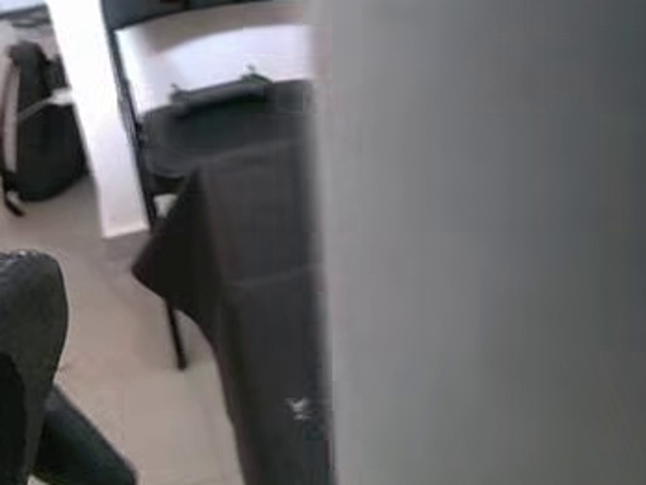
1. Camera distance of the spot at pixel column 38, row 374? Tell me briefly.
It's roughly 3.3 inches from the lens.
2. What's the depth to the spot at pixel column 531, row 112? Tell me briefly.
That's 3.0 inches.
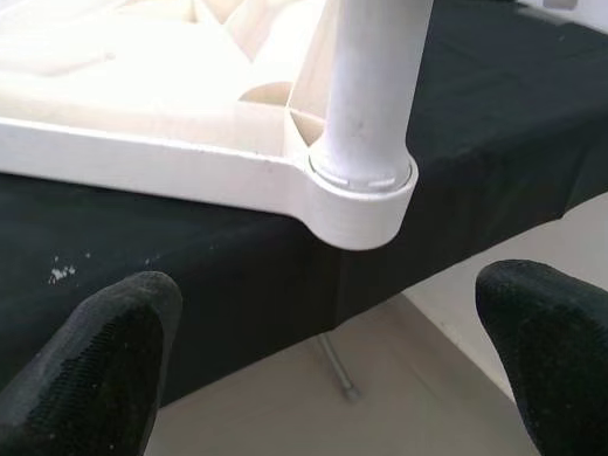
3. Camera distance of the spot at pixel column 190, row 269? Tell me briefly.
It's roughly 9.1 inches from the lens.
4. What's the depth to the corner socket seen at column 358, row 200? Tell me briefly.
That's 8.9 inches.
